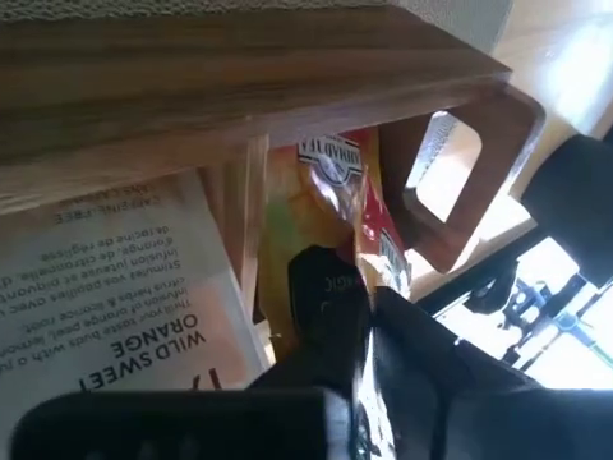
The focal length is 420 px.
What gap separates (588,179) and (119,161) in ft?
1.177

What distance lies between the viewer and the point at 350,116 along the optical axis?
90 mm

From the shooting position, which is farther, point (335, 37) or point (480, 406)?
point (335, 37)

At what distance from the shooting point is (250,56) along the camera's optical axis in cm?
9.2

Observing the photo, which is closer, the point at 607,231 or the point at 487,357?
the point at 487,357

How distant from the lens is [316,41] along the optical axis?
0.103 metres

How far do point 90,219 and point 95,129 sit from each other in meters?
0.026

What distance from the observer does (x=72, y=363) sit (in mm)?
81

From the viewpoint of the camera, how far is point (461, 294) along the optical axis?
40.1 centimetres

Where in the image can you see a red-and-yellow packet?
(345, 192)

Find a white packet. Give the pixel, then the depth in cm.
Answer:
[84,294], 8.4 cm

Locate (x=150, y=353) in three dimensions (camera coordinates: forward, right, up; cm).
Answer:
(8.7, -3.2, -2.5)

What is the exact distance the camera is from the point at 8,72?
0.239ft

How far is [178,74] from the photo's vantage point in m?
0.082

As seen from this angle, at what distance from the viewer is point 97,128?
6.7 centimetres

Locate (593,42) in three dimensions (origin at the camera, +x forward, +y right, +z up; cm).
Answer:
(24.7, 18.0, 11.8)

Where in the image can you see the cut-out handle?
[460,168]

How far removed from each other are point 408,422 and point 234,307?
46 mm

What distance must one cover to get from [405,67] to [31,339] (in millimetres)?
100

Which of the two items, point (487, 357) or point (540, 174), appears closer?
point (487, 357)
